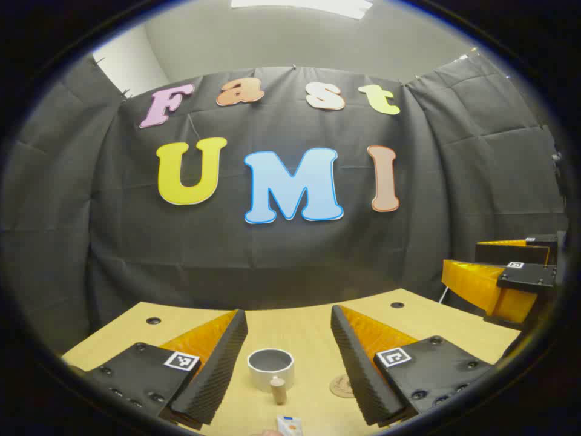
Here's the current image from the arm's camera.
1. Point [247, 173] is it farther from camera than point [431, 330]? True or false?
True.
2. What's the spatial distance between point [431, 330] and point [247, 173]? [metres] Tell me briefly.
The estimated distance from point [247, 173] to point [431, 330] is 0.827 m.
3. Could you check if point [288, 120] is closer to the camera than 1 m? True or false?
True.
